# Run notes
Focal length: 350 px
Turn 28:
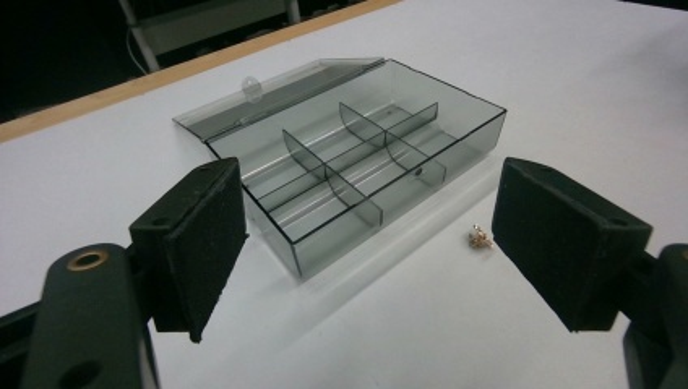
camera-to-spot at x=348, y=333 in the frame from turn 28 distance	190 mm
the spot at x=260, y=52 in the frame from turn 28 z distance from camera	462 mm
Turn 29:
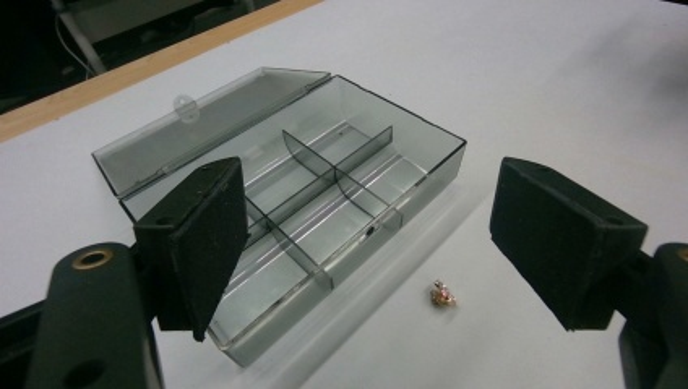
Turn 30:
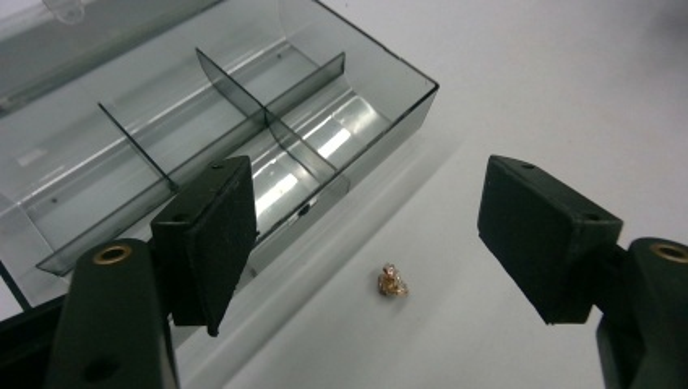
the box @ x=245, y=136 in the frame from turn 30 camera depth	191 mm
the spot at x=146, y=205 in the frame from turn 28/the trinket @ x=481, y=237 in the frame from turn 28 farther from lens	the spot at x=146, y=205 in the frame from turn 28
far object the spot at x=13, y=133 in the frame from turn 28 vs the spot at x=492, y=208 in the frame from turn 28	the spot at x=13, y=133 in the frame from turn 28
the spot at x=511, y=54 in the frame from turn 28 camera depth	409 mm
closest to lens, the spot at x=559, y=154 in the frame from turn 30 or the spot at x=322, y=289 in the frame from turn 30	the spot at x=322, y=289 in the frame from turn 30
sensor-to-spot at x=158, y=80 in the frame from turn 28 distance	465 mm
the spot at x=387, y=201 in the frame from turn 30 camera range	191 mm
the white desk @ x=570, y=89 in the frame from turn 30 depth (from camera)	237 mm
